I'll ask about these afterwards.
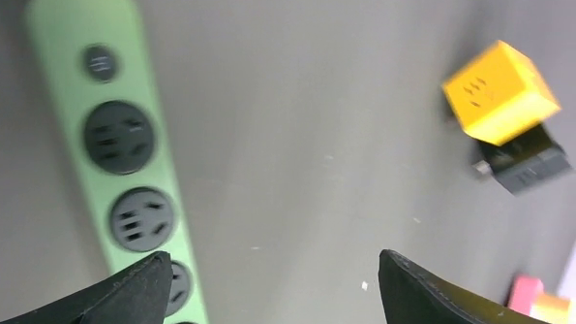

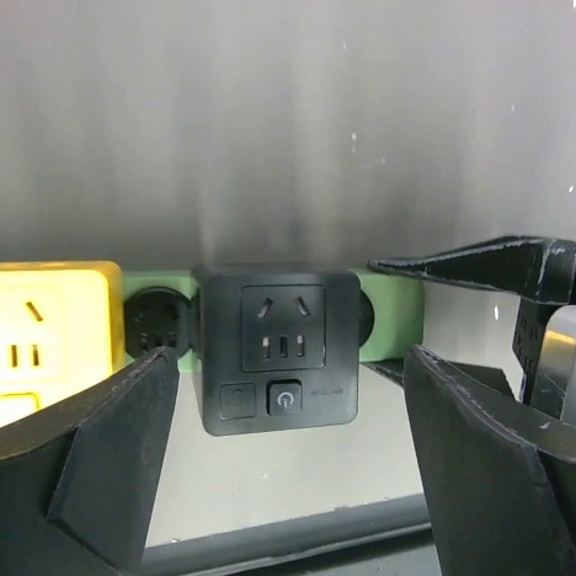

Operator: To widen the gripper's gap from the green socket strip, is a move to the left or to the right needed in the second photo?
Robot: left
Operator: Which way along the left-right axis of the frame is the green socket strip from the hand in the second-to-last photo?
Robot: left
